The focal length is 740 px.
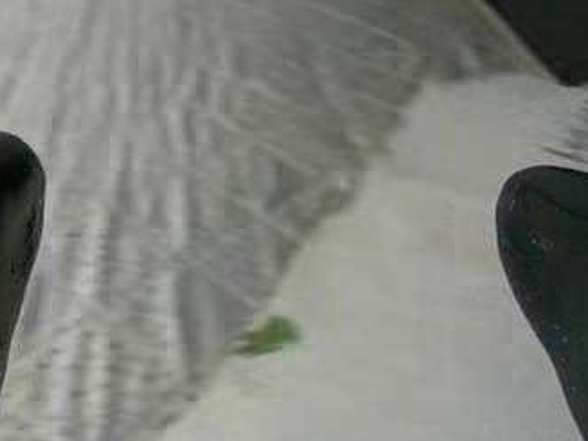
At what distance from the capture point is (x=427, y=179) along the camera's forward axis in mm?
531

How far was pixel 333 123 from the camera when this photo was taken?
2.770 feet

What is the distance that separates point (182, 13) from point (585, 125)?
2.011 feet

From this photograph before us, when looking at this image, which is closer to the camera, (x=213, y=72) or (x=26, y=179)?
(x=26, y=179)

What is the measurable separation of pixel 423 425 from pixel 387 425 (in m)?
0.02

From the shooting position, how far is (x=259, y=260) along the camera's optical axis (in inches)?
25.60

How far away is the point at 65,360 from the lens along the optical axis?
53.3 cm

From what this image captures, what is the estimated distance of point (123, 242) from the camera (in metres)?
0.64

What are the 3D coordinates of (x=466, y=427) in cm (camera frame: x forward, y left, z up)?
(36.5, -8.0, -9.6)

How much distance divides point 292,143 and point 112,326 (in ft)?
1.04

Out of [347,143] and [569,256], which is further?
[347,143]

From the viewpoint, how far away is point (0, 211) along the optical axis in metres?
0.08

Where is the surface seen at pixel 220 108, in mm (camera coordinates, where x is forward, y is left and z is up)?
(827, 86, 129)

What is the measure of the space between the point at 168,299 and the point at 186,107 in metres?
0.30

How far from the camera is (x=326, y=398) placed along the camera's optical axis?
1.277ft

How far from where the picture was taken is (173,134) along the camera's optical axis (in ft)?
2.54

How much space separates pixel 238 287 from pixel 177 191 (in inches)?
5.31

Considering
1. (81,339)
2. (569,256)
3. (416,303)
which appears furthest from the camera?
(81,339)

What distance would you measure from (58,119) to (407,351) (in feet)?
1.68

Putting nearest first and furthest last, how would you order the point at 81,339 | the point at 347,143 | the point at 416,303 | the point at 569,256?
the point at 569,256 < the point at 416,303 < the point at 81,339 < the point at 347,143

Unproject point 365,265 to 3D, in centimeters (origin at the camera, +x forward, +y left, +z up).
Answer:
(46.3, -4.3, -2.7)

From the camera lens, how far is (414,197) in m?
0.51
